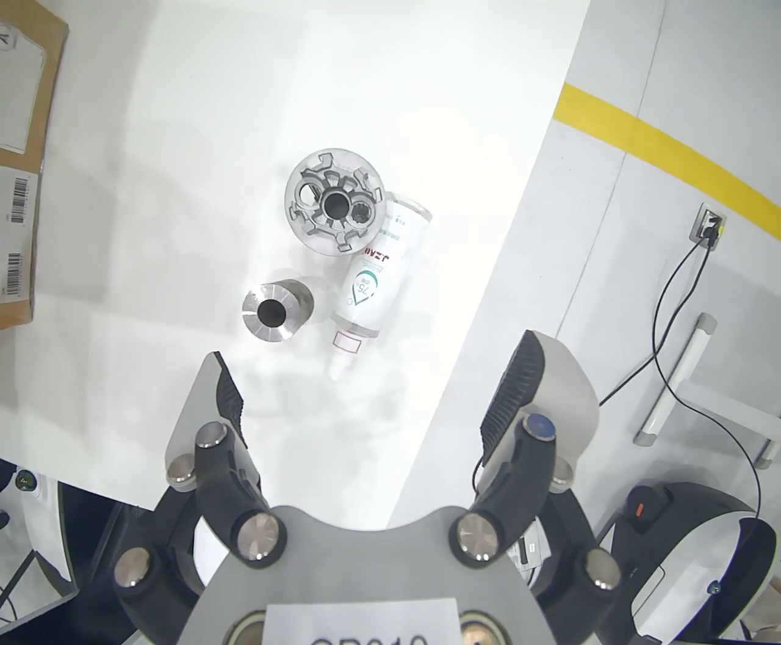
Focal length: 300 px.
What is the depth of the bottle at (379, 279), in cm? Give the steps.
Physical span ≈ 3.9 cm
Edges: (349, 266), (399, 289)
Span in the image = √((399 − 349)² + (289 − 266)²) = 55 px
Depth = focal length × physical span ÷ span in the image = 300 × 3.9 ÷ 55 = 21.3 cm
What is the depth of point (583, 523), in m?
0.072
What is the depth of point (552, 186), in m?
0.841
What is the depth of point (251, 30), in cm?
18.8
